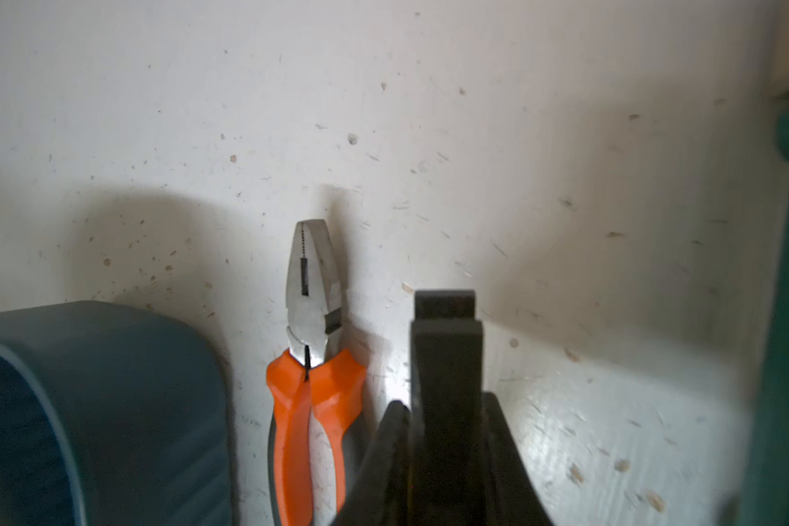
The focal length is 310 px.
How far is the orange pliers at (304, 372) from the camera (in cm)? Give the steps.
Real size ≈ 4.4 cm
Endpoints: (266, 373), (365, 371)
Size in the image = sqrt((365 - 266)^2 + (373 - 371)^2) = 99 px
Depth = focal length * real size / size in the image = 310 * 4.4 / 99 = 13.8 cm
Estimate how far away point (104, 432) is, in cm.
11.7
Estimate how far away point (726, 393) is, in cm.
10.3
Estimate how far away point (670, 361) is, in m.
0.107
